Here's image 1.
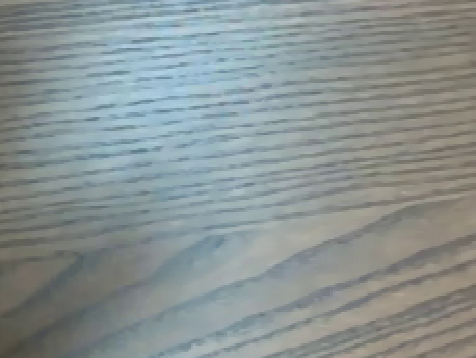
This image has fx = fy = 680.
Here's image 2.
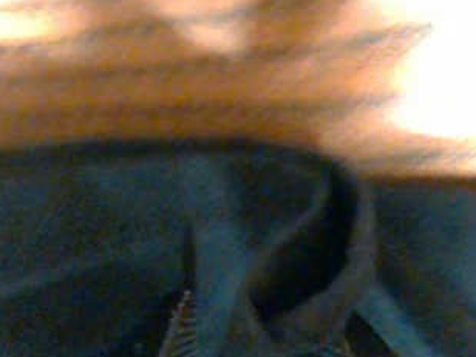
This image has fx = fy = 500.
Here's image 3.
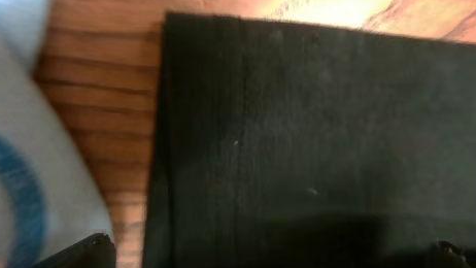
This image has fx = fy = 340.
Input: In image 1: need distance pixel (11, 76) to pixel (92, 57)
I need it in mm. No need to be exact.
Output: 29 millimeters.
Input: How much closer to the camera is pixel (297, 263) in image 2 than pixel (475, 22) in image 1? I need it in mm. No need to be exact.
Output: 176 millimeters.
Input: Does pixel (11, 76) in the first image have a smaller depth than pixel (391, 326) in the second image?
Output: No.
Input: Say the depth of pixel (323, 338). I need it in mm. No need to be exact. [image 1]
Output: 273 millimeters.
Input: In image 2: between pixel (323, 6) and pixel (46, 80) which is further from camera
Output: Pixel (46, 80).
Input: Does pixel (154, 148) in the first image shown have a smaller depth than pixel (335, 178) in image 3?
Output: No.
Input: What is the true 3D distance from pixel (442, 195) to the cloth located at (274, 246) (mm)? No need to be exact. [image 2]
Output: 36 millimeters.
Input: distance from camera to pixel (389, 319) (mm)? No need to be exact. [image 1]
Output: 280 millimeters.
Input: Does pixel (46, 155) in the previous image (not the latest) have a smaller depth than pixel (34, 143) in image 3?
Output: No.
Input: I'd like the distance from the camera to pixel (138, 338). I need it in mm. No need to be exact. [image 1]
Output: 252 millimeters.
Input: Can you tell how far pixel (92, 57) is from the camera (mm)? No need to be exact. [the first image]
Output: 240 millimeters.
